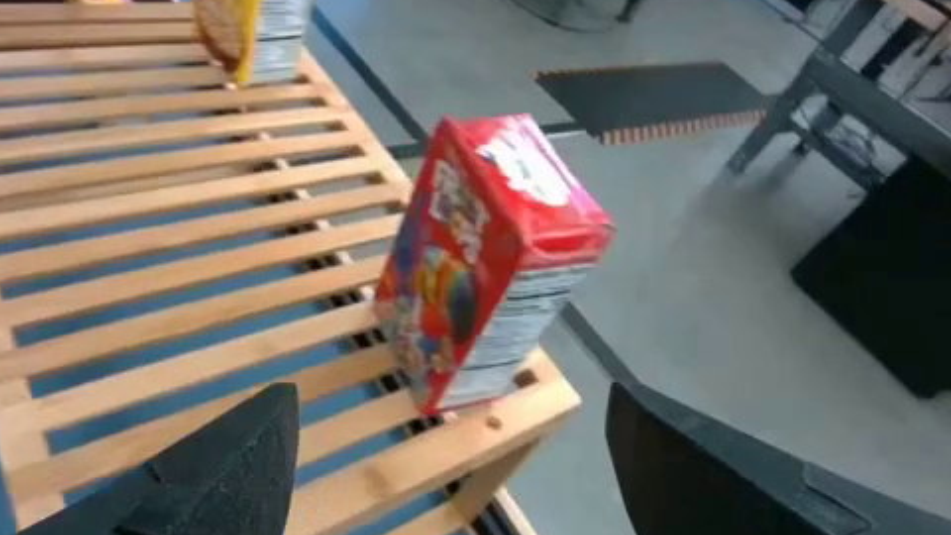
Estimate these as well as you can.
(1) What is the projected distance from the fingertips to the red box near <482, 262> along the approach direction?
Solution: About 139 mm.
